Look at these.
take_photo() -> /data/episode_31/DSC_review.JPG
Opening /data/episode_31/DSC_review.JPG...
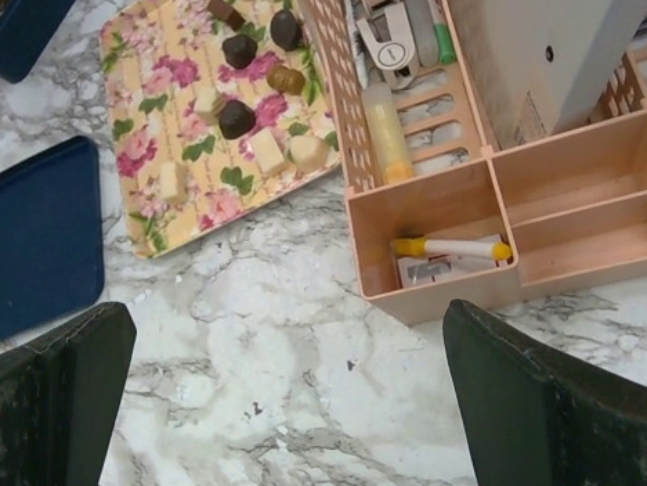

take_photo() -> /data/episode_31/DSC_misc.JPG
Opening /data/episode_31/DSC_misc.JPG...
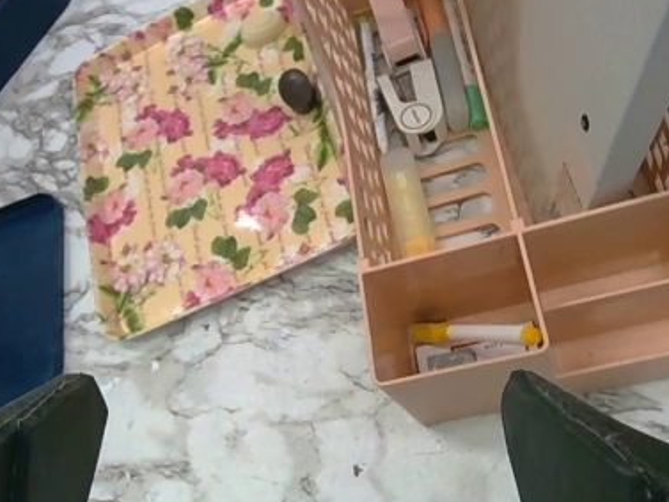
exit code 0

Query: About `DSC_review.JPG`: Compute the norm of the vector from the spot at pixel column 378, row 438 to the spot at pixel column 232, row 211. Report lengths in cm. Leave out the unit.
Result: 21.4
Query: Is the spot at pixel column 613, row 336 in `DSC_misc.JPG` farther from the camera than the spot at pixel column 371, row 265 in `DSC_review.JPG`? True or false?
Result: true
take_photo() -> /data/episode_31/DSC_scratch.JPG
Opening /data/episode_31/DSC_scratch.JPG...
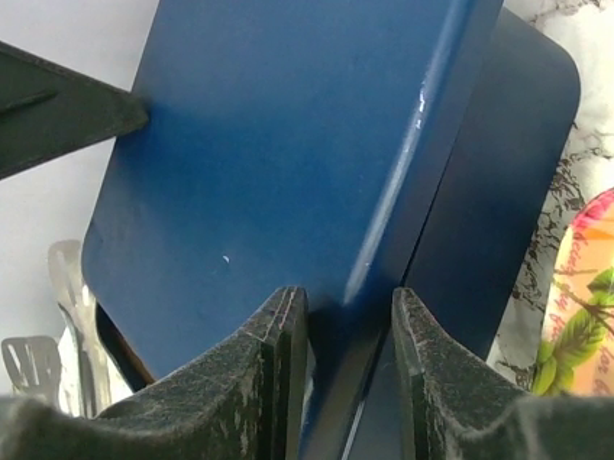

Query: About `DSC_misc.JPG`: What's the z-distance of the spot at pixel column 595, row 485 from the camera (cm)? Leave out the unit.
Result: 9.6
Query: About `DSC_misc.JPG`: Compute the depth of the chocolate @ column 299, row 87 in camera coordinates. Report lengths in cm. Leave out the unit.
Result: 52.7
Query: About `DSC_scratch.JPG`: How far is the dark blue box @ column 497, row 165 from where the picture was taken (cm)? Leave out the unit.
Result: 15.2
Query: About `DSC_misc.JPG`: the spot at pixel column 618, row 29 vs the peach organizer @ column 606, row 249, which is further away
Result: peach organizer @ column 606, row 249
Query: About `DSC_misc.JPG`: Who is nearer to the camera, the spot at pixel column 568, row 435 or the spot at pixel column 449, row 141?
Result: spot at pixel column 568, row 435
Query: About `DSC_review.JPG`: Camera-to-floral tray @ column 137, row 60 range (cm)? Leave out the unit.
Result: 55.7
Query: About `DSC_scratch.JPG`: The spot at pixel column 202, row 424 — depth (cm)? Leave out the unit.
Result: 6.4
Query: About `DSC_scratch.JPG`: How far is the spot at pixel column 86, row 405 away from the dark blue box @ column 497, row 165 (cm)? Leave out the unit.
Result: 34.9
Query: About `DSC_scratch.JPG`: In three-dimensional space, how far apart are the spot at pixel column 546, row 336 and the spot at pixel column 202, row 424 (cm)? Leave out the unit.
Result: 11.7
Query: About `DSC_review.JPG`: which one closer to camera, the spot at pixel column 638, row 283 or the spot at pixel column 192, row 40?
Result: spot at pixel column 638, row 283
